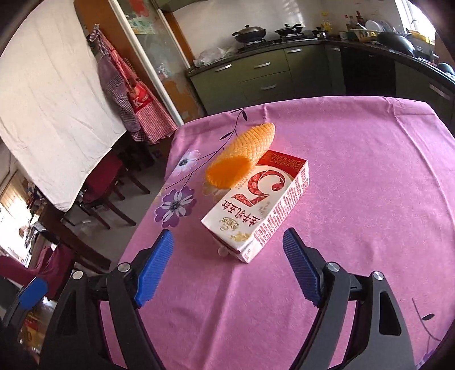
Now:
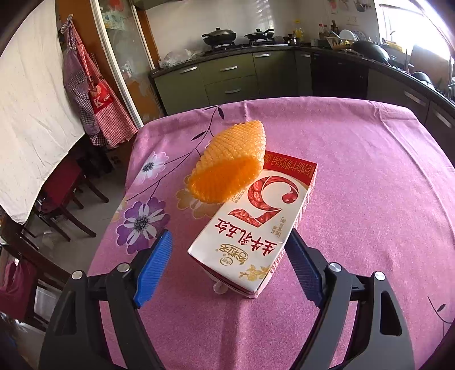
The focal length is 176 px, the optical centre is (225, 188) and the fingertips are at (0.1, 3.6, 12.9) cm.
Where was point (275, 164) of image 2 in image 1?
[273, 160]
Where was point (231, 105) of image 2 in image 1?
[253, 108]
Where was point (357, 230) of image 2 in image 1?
[342, 219]
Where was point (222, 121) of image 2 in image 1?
[245, 123]
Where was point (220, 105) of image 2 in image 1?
[245, 108]
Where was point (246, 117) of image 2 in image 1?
[265, 118]
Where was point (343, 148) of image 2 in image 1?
[347, 145]
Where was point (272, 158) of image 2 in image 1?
[272, 156]
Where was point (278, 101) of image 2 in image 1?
[294, 103]
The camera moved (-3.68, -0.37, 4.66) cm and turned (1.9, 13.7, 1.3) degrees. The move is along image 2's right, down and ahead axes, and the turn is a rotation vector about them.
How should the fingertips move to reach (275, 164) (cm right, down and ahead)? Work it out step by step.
Match in image 1: (273, 160)
Lens distortion: small
Corrected for the turn = (273, 160) rotated by (-1.9, -13.7, -1.3) degrees = (229, 166)
Disparity in x = 229 - 275 = -46 px
Pixels from centre = 229 - 225 = 4 px
Depth = (focal length · move right - pixels from centre · move ahead) / disparity = (176 · (-3.68) - 4 · 4.66) / (-46) = (-647.68 - 18.64) / (-46) = -666.32 / (-46) = 14.5 cm
Right of the camera ≈ 4.3 cm
Down from the camera ≈ -2.1 cm
Offset = (right, down, depth) - fingertips = (4.3, -2.1, 14.5) - (0.1, 3.6, 12.9) = (4.2, -5.7, 1.6) cm
Would the fingertips close on that exact spot? no
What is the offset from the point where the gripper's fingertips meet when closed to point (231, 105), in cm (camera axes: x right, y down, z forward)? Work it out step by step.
Match in image 1: (253, 108)
Lens distortion: too large to triangulate
Depth ≈ 28.5 cm
Right of the camera ≈ 1.0 cm
Down from the camera ≈ -14.7 cm
Offset = (right, down, depth) - fingertips = (1.0, -14.7, 28.5) - (0.1, 3.6, 12.9) = (0.9, -18.3, 15.6) cm
Would the fingertips close on that exact spot? no
